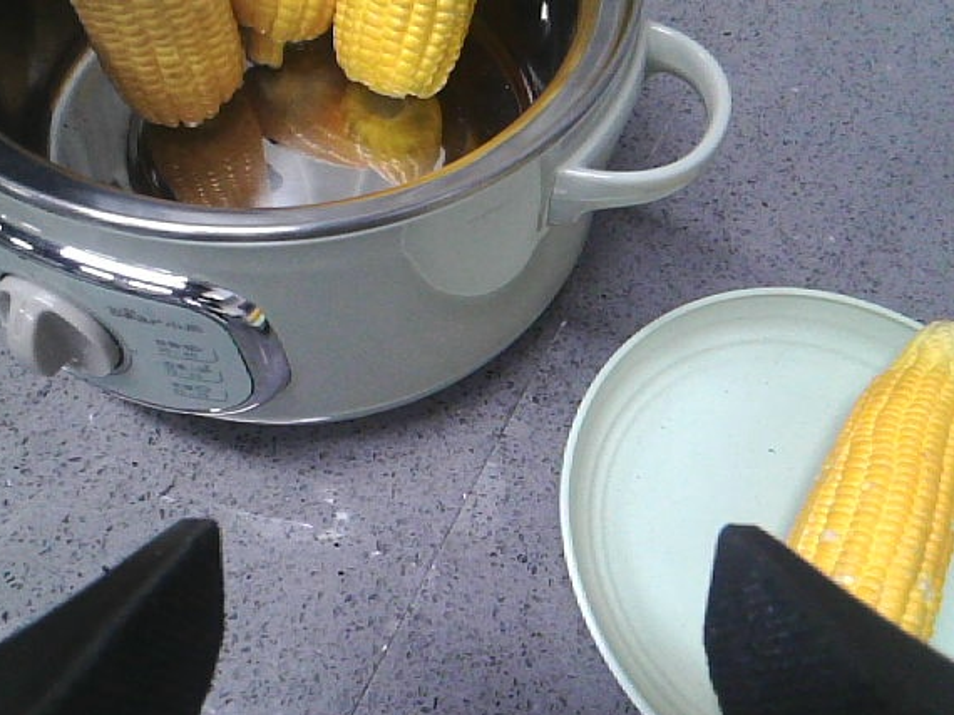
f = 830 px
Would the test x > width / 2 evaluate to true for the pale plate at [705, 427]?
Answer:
Yes
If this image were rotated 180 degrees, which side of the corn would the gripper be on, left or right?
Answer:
Right
